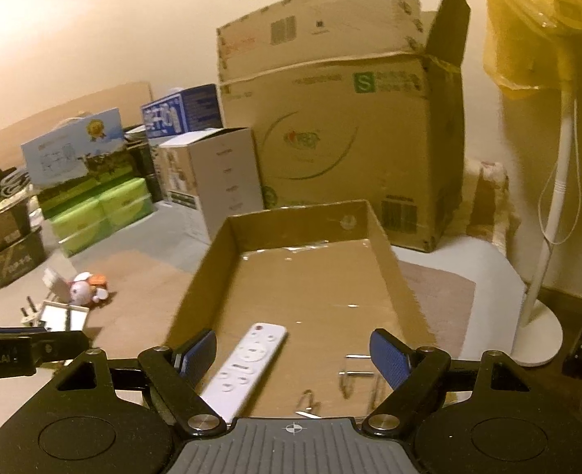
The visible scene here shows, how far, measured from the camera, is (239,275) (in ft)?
1.390

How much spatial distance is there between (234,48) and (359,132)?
0.294m

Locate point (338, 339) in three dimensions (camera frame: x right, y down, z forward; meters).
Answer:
(0.047, 0.102, 0.294)

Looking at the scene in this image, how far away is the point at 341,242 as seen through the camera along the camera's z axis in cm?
46.1

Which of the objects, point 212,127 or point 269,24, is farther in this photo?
point 212,127

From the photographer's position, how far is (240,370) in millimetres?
255

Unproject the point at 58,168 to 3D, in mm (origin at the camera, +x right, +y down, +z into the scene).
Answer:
(-551, -175, 563)

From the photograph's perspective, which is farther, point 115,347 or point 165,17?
point 165,17

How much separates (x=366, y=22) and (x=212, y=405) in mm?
458

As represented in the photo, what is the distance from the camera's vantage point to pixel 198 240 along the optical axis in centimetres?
55.0

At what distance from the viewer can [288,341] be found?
0.302 metres

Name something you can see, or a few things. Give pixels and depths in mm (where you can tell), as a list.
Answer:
- shallow cardboard tray (387,273)
- bent wire rack (357,373)
- fan stand (557,198)
- large cardboard box (335,152): 437 mm
- white remote (245,370): 254 mm

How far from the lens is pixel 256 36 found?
43.9 cm

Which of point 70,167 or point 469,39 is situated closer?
point 70,167

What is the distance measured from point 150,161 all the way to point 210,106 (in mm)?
285

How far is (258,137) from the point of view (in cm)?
52.7

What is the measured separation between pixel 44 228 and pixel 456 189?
1009 mm

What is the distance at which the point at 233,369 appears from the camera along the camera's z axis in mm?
257
